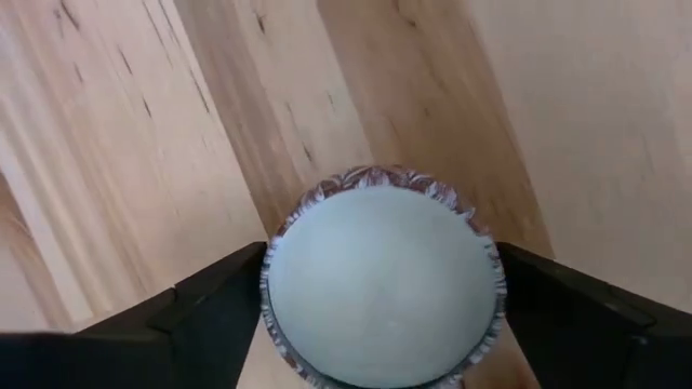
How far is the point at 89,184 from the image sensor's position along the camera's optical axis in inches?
4.95

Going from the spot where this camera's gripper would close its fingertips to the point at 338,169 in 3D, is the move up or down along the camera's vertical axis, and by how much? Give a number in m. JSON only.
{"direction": "up", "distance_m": 0.027}

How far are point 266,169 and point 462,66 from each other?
0.232 ft

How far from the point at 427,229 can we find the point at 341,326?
32 mm

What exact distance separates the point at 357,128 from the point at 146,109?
0.073 m

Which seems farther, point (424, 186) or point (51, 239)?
point (51, 239)

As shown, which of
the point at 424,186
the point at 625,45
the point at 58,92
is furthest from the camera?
the point at 58,92

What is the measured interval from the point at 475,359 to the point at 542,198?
56 mm

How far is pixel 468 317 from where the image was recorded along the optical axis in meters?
0.084

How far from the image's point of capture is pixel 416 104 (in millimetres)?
111

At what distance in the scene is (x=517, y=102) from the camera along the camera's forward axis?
0.353 ft

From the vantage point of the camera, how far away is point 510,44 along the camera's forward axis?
0.346ft

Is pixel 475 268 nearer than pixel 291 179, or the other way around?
pixel 475 268

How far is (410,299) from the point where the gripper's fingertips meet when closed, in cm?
2.6

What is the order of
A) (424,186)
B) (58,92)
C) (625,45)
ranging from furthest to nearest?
1. (58,92)
2. (625,45)
3. (424,186)

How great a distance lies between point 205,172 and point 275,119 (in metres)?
0.031

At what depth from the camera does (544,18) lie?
0.104 metres

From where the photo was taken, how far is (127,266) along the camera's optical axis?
0.421 feet

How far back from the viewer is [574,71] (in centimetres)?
10.5

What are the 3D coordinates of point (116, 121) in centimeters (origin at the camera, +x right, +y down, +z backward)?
(-8.3, -2.6, -12.2)

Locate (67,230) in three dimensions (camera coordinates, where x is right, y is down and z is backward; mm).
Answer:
(-106, 13, -129)

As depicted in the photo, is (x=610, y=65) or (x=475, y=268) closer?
(x=475, y=268)

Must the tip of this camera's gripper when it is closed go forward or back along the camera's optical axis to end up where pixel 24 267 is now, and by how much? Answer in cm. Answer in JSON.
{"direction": "forward", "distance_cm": 2.4}

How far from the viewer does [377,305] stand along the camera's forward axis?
85 mm

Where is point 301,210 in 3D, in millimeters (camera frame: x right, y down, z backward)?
(-12, 3, -82)

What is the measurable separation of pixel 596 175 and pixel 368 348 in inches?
3.41

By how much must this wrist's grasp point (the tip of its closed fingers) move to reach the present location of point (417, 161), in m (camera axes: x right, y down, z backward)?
(0.010, -0.029, -0.004)
